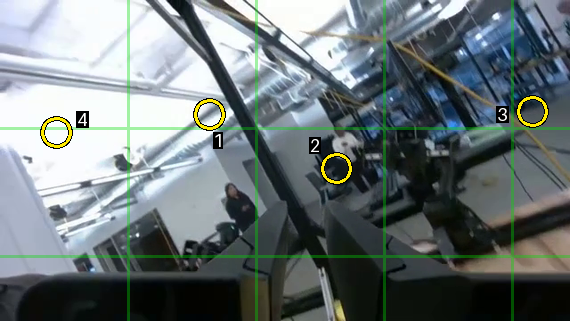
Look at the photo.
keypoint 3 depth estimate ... 4.95 metres
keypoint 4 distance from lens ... 3.30 metres
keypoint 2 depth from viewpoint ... 4.84 metres
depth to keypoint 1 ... 5.08 metres
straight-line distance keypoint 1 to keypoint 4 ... 2.27 metres
